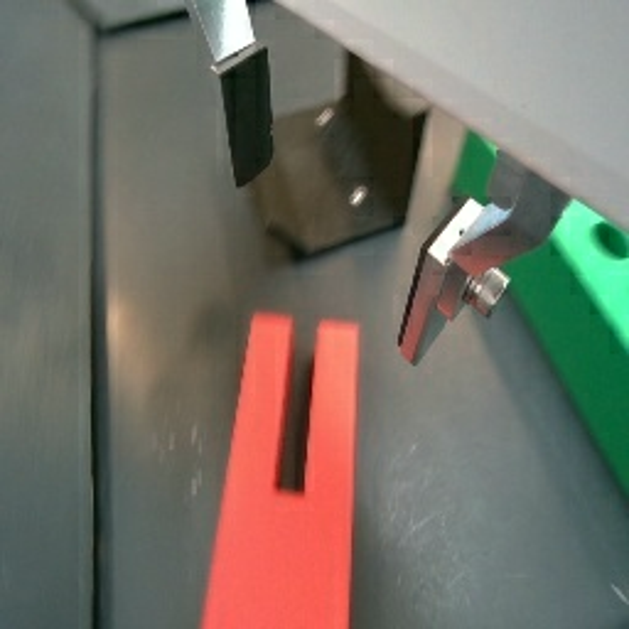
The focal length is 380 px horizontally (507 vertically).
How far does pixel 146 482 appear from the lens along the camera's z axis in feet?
0.697

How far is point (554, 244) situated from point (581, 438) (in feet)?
0.279

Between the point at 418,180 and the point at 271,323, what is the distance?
163 millimetres

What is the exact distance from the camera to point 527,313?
0.820ft

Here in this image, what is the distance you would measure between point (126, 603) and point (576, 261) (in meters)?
0.271

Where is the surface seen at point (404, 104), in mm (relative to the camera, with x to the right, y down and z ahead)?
(62, -101, 244)

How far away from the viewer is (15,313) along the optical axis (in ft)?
0.705

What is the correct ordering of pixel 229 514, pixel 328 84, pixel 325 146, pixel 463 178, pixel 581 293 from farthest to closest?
pixel 328 84, pixel 325 146, pixel 463 178, pixel 581 293, pixel 229 514

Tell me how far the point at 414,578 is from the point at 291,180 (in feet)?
0.721

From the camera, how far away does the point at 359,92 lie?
304 mm

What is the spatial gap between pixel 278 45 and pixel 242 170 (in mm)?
275

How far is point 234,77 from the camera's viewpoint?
153 millimetres

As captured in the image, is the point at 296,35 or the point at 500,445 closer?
the point at 500,445

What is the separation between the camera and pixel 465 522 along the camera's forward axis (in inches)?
7.91

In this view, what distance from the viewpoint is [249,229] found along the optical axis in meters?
0.290

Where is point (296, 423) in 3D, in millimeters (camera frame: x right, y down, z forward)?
(-7, 48, 226)

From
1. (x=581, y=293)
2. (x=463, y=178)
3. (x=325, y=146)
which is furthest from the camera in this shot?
(x=325, y=146)

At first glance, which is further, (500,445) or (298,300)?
(298,300)

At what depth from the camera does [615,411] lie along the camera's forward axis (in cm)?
20.0

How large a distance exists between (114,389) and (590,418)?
282 mm

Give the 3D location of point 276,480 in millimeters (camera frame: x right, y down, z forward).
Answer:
(-16, 63, 193)

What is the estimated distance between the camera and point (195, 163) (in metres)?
0.323

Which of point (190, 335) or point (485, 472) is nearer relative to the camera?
point (485, 472)
